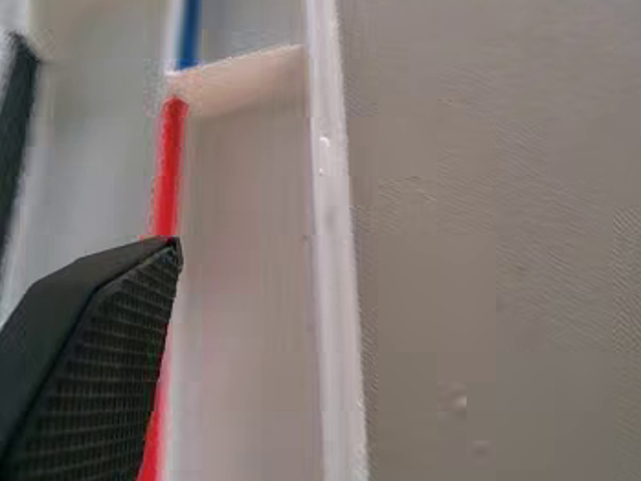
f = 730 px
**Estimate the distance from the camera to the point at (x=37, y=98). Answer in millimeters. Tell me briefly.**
Somewhere near 210 millimeters.

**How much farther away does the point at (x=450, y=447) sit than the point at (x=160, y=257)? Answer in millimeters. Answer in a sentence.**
My estimate is 30 millimeters.

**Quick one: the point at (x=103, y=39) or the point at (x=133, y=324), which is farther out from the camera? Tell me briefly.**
Farther: the point at (x=103, y=39)

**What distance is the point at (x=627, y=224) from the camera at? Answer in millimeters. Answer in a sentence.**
The depth is 140 millimeters.

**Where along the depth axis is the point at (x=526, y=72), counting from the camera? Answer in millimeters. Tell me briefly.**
Close to 167 millimeters.

